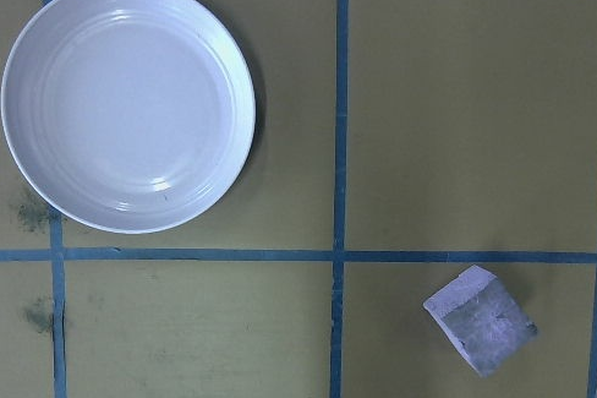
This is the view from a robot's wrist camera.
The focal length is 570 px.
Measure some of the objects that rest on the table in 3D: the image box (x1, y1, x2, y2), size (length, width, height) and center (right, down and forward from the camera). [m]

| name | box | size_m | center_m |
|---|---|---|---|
| purple cube | [423, 266, 538, 377] | [0.068, 0.060, 0.060] | [0.149, 0.098, 0.465] |

